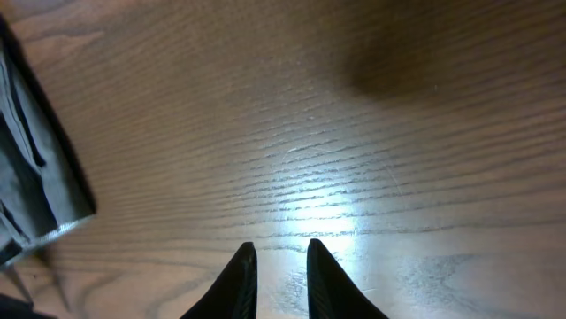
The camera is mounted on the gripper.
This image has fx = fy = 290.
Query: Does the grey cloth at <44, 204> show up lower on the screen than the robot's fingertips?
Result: no
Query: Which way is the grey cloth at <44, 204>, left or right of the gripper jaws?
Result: left
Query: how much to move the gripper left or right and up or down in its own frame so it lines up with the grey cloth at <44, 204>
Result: left: 19.9 cm / down: 6.3 cm
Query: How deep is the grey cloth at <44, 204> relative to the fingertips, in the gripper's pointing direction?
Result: 12.8 cm
